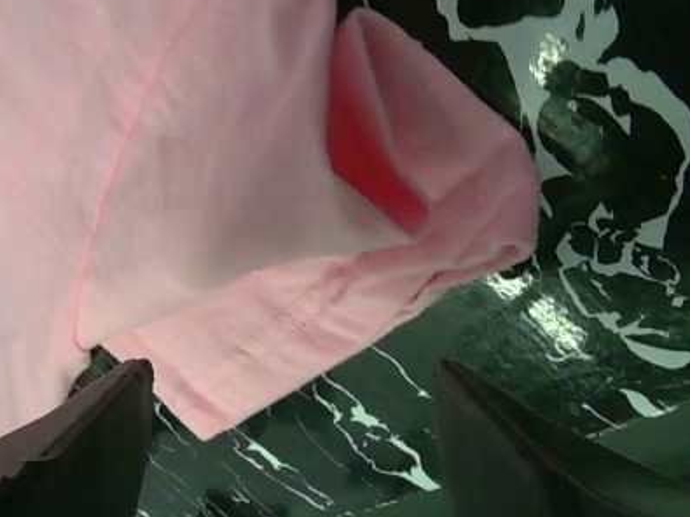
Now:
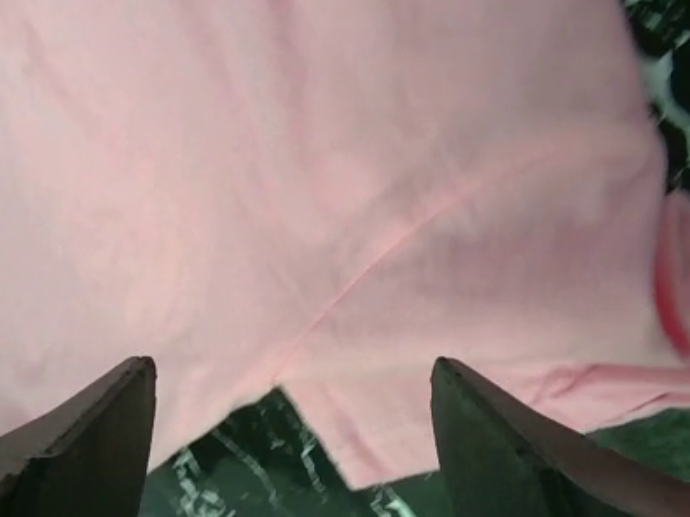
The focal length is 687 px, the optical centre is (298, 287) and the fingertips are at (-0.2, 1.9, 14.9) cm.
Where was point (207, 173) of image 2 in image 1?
out of view
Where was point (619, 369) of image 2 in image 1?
[377, 255]
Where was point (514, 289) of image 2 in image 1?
[213, 187]
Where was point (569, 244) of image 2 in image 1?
[255, 113]
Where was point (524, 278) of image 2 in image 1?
[220, 171]
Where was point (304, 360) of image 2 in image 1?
[88, 315]
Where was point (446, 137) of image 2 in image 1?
[109, 10]
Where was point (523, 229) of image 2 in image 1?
[217, 104]
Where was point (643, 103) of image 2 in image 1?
out of view
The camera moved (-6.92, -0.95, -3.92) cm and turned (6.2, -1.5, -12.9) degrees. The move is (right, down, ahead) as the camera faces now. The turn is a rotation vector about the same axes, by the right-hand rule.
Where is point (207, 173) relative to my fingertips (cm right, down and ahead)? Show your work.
Match in image 1: out of view, so can't triangulate
Depth by eye ≈ 27.7 cm
Right of the camera = (x - centre x) * depth / focal length = (207 - 298) * 27.7 / 687 = -3.7 cm
Down from the camera = (y - centre y) * depth / focal length = (173 - 287) * 27.7 / 687 = -4.6 cm
Offset = (right, down, depth) - fingertips = (-3.7, -4.6, 27.7) - (-0.2, 1.9, 14.9) = (-3.5, -6.5, 12.8) cm
Would the fingertips close on that exact spot? no
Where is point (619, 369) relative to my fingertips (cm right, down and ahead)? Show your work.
Match in image 1: (377, 255)
Lens distortion: small
Without the rotation = (377, 255) rotated by (-6.2, 1.5, 12.9) degrees = (392, 349)
Shift in x = 392 - 619 = -227 px
Pixels from centre = 392 - 298 = 94 px
Depth = (focal length * move right - pixels from centre * move ahead) / shift = (687 * (-6.92) - 94 * (-3.92)) / (-227) = (-4754.04 - (-368.48)) / (-227) = -4385.56 / (-227) = 19.3 cm
Right of the camera = (x - centre x) * depth / focal length = (619 - 298) * 19.3 / 687 = 9.0 cm
Down from the camera = (y - centre y) * depth / focal length = (369 - 287) * 19.3 / 687 = 2.3 cm
Offset = (right, down, depth) - fingertips = (9.0, 2.3, 19.3) - (-0.2, 1.9, 14.9) = (9.2, 0.4, 4.4) cm
Would the fingertips close on that exact spot? no
